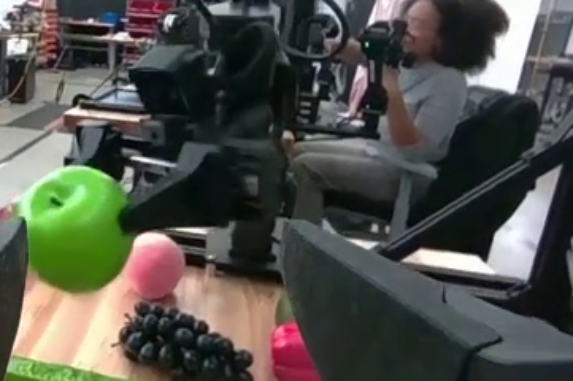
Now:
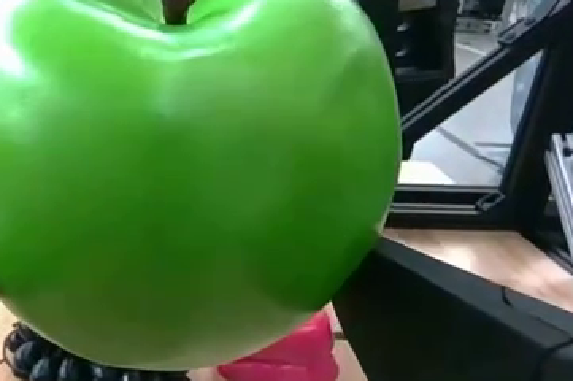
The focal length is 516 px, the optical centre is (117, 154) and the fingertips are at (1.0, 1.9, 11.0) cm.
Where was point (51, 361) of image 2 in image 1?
[154, 345]
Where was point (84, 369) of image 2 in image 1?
[178, 353]
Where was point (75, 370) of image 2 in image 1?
[171, 353]
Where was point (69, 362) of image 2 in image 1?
[167, 347]
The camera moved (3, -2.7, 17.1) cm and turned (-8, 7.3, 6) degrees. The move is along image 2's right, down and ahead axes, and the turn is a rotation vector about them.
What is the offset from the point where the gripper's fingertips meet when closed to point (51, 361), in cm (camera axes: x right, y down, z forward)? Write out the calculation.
In image 1: (154, 345)
Lens distortion: small
Without the rotation = (154, 345) rotated by (8, -7.3, -6) degrees = (103, 265)
Disparity in y = 265 - 361 = -96 px
Pixels from centre = 265 - 154 = 111 px
Depth = (focal length × move down - pixels from centre × move ahead) / disparity = (516 × (-2.7) - 111 × 17.1) / (-96) = (-1393.2 - 1898.1) / (-96) = -3291.3 / (-96) = 34.3 cm
Right of the camera = (x - centre x) × depth / focal length = (51 - 117) × 34.3 / 516 = -4.4 cm
Down from the camera = (y - centre y) × depth / focal length = (361 - 154) × 34.3 / 516 = 13.8 cm
Offset = (right, down, depth) - fingertips = (-4.4, 13.8, 34.3) - (1.0, 1.9, 11.0) = (-5.4, 11.9, 23.3) cm
Between the fingers? no
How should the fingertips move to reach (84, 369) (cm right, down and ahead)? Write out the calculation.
In image 1: (178, 353)
Lens distortion: small
Without the rotation = (178, 353) rotated by (8, -7.3, -6) degrees = (127, 269)
Disparity in y = 269 - 369 = -100 px
Pixels from centre = 269 - 154 = 115 px
Depth = (focal length × move down - pixels from centre × move ahead) / disparity = (516 × (-2.7) - 115 × 17.1) / (-100) = (-1393.2 - 1966.5) / (-100) = -3359.7 / (-100) = 33.6 cm
Right of the camera = (x - centre x) × depth / focal length = (84 - 117) × 33.6 / 516 = -2.1 cm
Down from the camera = (y - centre y) × depth / focal length = (369 - 154) × 33.6 / 516 = 14.0 cm
Offset = (right, down, depth) - fingertips = (-2.1, 14.0, 33.6) - (1.0, 1.9, 11.0) = (-3.1, 12.1, 22.6) cm
Between the fingers? no
